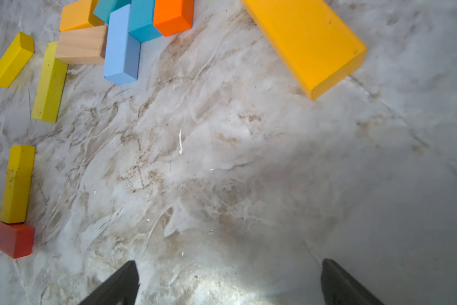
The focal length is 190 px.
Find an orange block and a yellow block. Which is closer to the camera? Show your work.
Orange block: pixel (174, 7), depth ≈ 14.3 cm
Yellow block: pixel (321, 51), depth ≈ 9.6 cm
Compare the depths: 9.6 < 14.3
Answer: yellow block
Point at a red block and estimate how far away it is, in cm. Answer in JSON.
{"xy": [15, 235], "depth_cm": 21.1}
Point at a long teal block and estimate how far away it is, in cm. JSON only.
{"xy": [142, 30], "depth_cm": 16.2}
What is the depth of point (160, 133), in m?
0.156
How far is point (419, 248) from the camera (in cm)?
8.4
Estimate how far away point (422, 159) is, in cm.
8.6
